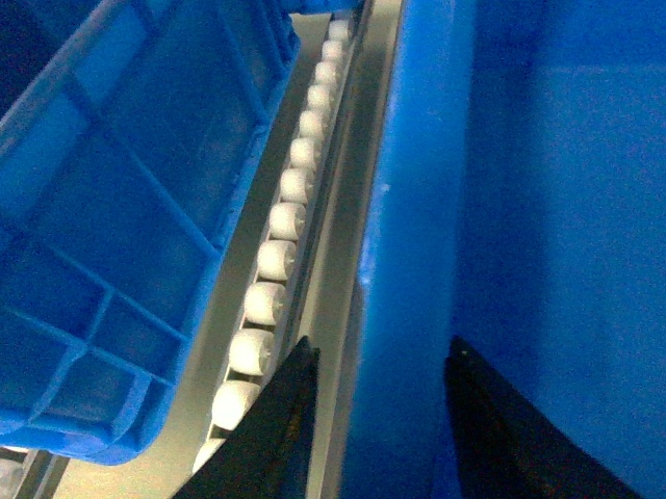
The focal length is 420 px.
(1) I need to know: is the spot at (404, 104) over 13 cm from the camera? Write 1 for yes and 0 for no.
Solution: 0
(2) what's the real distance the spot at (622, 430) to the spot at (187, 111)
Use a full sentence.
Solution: Measured in 3D, the distance from the spot at (622, 430) to the spot at (187, 111) is 30.4 cm.
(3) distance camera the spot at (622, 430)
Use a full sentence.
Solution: Looking through the camera, the spot at (622, 430) is about 20.0 cm away.
